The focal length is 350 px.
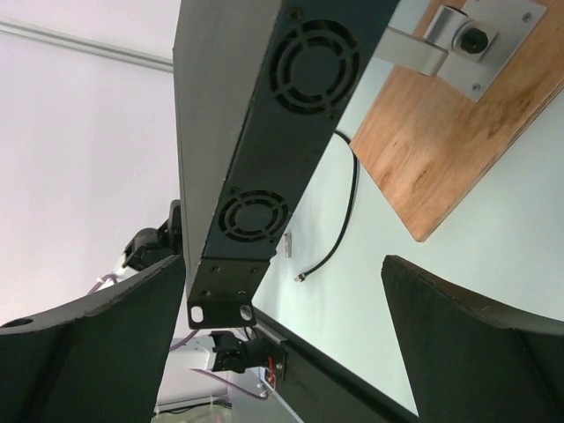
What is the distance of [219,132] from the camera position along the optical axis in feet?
0.601

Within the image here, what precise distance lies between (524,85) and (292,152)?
0.314 m

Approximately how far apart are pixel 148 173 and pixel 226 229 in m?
0.926

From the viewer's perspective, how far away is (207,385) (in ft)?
3.582

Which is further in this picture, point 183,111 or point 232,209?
point 183,111

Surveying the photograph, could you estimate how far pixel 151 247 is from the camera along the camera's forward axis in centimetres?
61.4

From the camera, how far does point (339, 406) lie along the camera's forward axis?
23.09 inches

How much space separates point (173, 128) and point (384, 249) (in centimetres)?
78.1

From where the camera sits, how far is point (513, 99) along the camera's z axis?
351 millimetres

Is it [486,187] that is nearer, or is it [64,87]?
[486,187]

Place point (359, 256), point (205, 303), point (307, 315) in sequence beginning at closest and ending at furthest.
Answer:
point (205, 303) < point (359, 256) < point (307, 315)

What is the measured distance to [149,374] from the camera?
11.2 centimetres

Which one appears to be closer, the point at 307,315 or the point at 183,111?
the point at 183,111

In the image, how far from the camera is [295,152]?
0.533ft

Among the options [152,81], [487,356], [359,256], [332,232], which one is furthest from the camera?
[152,81]

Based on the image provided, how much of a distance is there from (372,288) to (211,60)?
0.425 meters

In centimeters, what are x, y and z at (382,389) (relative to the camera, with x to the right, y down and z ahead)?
(14.2, 26.0, 50.6)

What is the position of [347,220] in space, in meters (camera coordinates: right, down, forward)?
(0.108, 0.012, 0.604)

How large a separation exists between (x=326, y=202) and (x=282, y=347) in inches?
14.23

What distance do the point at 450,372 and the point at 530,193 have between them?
1.064ft

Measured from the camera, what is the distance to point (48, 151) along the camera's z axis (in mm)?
911

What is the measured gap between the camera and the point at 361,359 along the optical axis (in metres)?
0.552

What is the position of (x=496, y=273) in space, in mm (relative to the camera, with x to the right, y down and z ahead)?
(224, 64, 363)
